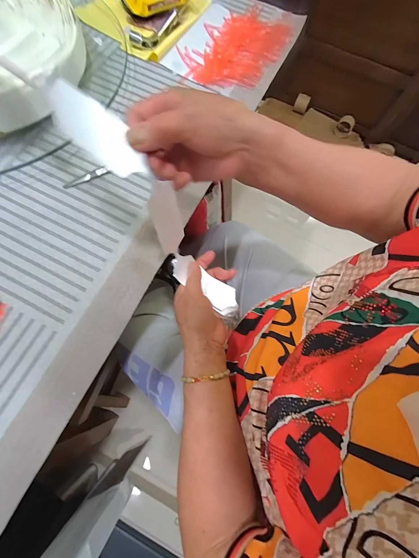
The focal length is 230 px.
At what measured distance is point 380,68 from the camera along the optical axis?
1.062 meters

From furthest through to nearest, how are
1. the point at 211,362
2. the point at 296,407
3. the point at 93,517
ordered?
the point at 93,517 → the point at 211,362 → the point at 296,407

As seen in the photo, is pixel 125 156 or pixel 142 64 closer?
pixel 125 156

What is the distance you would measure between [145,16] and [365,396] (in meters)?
0.698

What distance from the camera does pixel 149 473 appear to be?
87.8 centimetres

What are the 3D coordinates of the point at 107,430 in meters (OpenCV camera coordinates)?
(-0.391, 0.584, 0.874)

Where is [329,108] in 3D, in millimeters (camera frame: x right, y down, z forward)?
(688, -979, 1310)

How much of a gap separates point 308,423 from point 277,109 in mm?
1705

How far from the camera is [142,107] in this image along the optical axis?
19.9 centimetres

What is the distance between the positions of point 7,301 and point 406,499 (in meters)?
0.413

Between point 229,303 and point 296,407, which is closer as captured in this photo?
point 296,407

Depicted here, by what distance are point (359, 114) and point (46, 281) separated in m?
1.671

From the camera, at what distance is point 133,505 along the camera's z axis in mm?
782

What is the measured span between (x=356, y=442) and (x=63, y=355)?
310 mm

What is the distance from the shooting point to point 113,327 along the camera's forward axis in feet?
0.999

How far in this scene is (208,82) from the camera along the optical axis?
0.417 meters

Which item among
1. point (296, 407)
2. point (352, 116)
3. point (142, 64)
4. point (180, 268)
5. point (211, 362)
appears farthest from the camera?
point (352, 116)

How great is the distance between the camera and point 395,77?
3.461 ft

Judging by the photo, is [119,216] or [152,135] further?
[119,216]

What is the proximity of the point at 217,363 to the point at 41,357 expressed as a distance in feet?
0.715

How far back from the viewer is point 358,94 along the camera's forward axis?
1.167 meters

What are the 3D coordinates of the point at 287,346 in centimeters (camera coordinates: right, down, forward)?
(9.4, 8.1, 27.5)

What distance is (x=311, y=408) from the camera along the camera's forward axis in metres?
0.176
